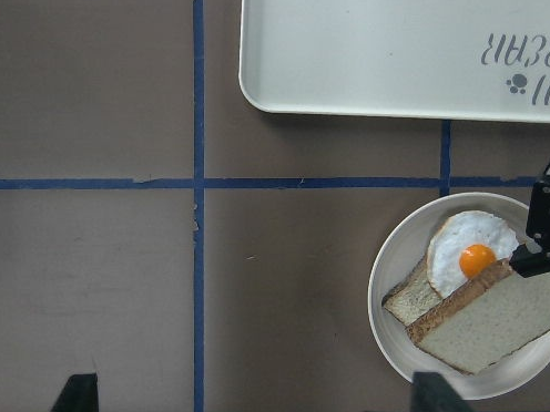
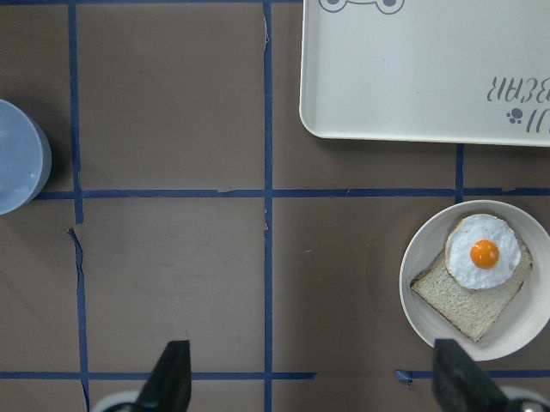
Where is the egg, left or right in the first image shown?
right
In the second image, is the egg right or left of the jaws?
right
